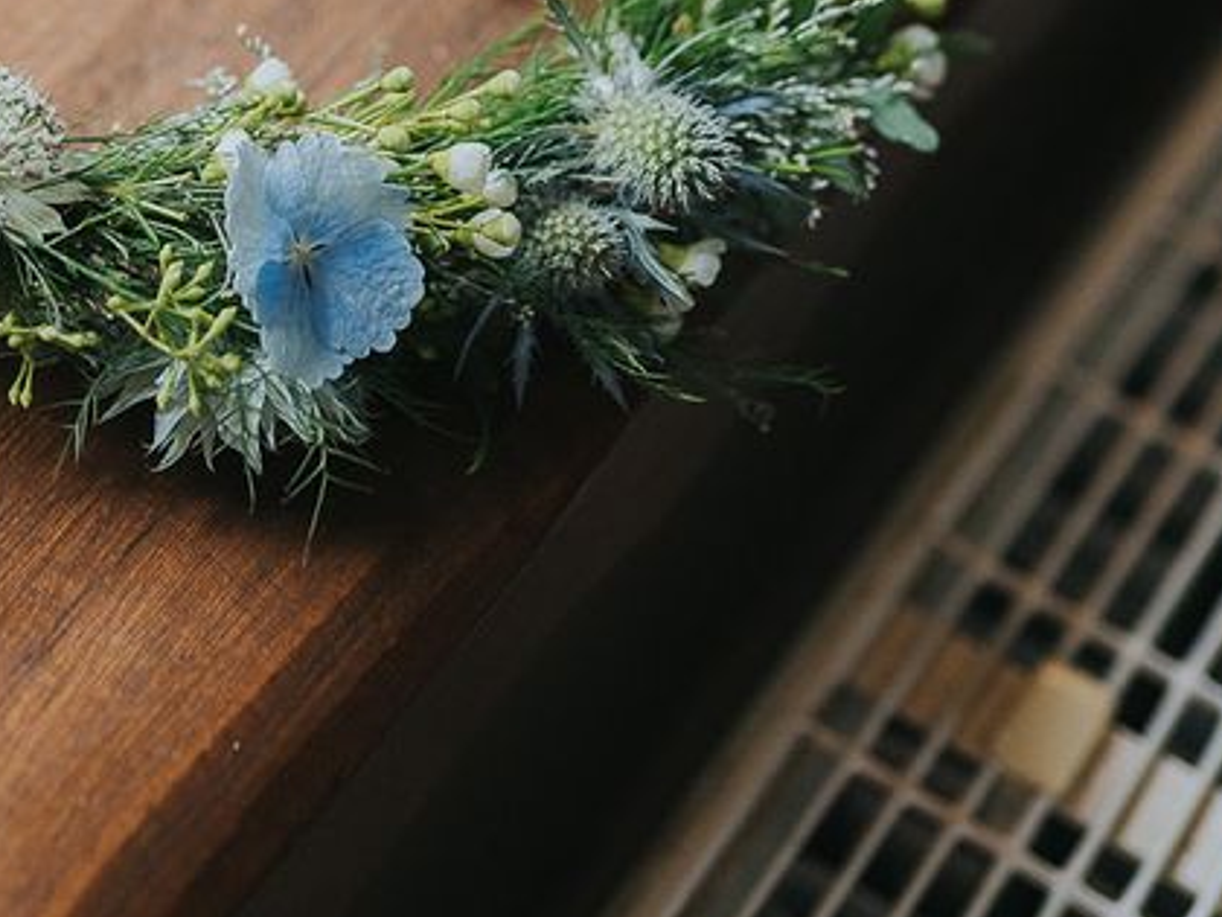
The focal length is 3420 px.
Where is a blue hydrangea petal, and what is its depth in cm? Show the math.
Position in the image: (318, 254)
Edge pixels: (292, 141), (344, 365)
Span in pixels = √((344 - 292)² + (365 - 141)²) = 230 px
Physical span ≈ 2.9 cm
Depth = focal length × physical span / span in pixels = 3420 × 2.9 / 230 = 43.1 cm
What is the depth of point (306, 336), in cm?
43.1
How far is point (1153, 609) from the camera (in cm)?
52.1
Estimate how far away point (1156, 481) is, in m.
0.54
